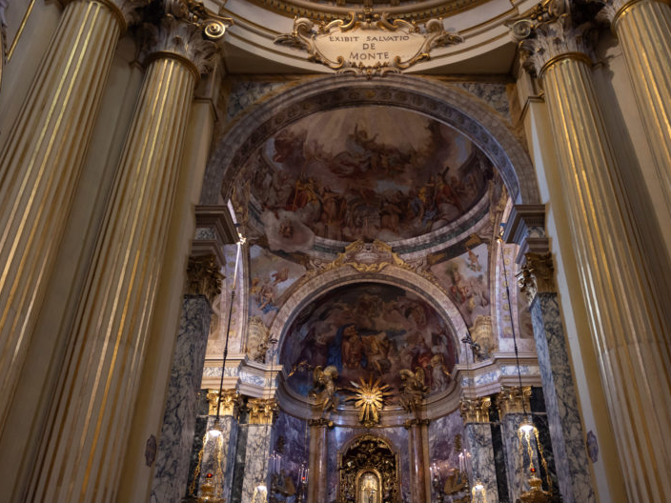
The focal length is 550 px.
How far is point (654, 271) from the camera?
5527mm

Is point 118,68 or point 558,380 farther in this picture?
point 118,68

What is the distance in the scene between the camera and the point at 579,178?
20.2 ft

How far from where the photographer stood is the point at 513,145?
27.0ft

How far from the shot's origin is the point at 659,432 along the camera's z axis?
4.56 meters

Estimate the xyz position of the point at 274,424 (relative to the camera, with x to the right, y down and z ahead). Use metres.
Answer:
(-1.72, 4.88, 15.58)

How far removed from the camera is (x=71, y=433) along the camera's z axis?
16.1ft

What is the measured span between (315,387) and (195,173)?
40.5 feet

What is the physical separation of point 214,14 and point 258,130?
1838 mm

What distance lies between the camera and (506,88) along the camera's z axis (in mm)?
8974

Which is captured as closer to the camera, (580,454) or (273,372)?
(580,454)

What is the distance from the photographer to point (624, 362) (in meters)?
4.99

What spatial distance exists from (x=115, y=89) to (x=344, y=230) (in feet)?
34.8

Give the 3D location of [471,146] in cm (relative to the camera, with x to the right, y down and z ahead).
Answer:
(355, -275, 1409)

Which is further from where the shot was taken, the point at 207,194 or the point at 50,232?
the point at 207,194

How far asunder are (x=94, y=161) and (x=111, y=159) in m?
0.21

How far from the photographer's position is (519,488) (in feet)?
43.2

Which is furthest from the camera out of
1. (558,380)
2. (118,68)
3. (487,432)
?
(487,432)

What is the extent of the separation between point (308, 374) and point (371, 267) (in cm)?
443

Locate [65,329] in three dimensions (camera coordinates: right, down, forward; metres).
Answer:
(-2.63, 0.76, 5.53)

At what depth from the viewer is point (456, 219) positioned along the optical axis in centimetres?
1614

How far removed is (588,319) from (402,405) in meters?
13.4

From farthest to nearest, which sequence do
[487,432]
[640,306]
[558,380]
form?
[487,432] → [558,380] → [640,306]
